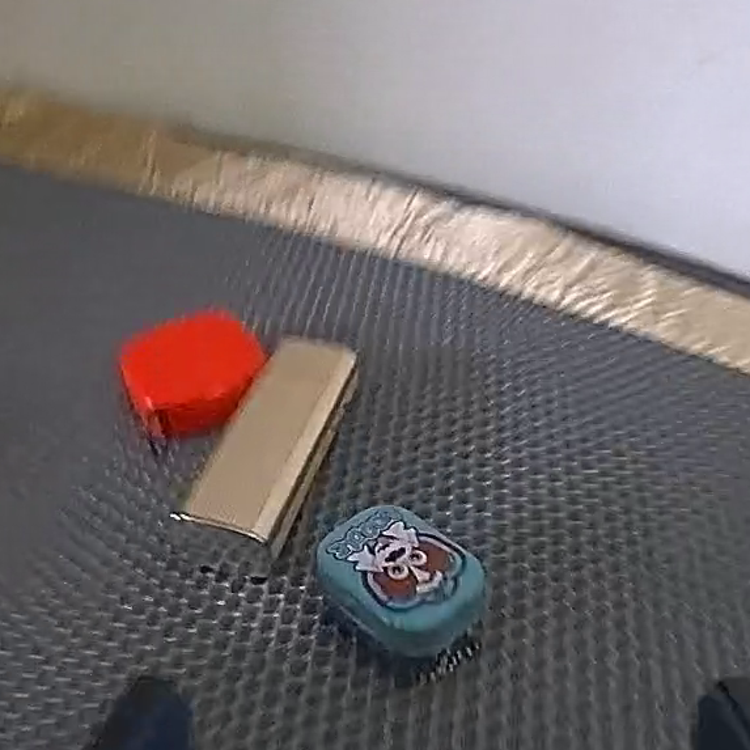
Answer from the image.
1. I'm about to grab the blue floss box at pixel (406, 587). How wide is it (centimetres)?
4.3 cm
